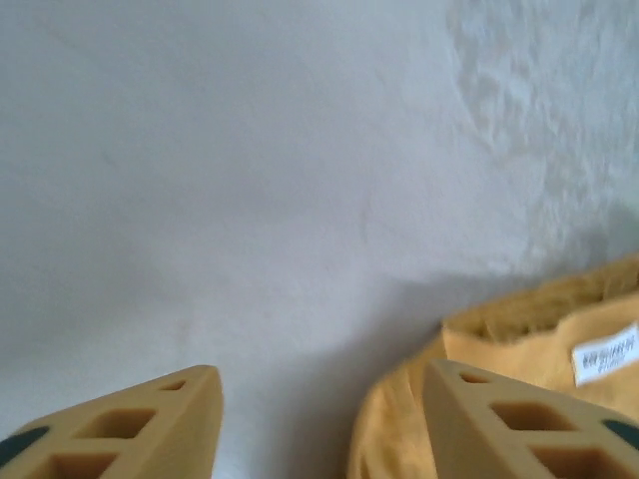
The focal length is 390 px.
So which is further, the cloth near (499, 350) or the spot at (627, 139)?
spot at (627, 139)

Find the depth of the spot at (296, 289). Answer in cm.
13.6

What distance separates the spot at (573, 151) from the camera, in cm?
21.4

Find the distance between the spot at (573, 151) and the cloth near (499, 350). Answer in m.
0.127

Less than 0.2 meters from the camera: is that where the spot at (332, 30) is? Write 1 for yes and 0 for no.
1

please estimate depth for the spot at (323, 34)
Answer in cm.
13.9

